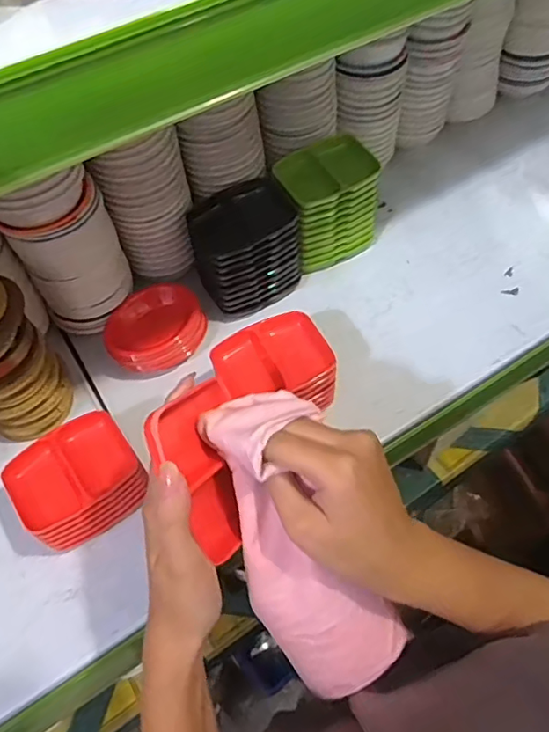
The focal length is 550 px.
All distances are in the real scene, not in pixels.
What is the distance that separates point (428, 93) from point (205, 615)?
2.021 ft

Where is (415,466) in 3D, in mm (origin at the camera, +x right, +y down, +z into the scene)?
(163, 116, 636)

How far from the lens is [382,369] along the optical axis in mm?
566

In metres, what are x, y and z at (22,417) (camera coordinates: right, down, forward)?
(-0.227, 0.046, 0.497)

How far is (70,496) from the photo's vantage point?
437mm

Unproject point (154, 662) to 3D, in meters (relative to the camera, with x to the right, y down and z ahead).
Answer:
(-0.067, 0.166, 0.309)

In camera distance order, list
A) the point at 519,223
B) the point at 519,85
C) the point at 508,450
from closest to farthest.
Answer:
1. the point at 519,223
2. the point at 519,85
3. the point at 508,450

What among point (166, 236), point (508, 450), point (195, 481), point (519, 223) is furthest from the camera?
point (508, 450)

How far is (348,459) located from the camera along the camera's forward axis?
0.29 metres

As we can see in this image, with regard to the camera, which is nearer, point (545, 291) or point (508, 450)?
point (545, 291)

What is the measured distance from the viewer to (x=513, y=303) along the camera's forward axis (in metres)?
0.58

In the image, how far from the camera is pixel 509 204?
2.230 ft

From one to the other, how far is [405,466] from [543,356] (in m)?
0.19

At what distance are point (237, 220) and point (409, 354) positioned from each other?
0.22 metres

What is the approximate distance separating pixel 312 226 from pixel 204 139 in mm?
136

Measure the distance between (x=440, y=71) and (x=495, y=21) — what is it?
0.09 meters

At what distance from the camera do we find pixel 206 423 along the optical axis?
0.34 meters

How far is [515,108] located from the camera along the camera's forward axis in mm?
753

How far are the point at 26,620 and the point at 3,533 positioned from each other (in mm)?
78

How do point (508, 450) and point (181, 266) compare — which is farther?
point (508, 450)

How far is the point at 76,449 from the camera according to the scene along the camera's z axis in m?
0.46

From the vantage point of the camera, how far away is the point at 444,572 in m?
0.34

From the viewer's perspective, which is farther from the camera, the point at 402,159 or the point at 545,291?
the point at 402,159
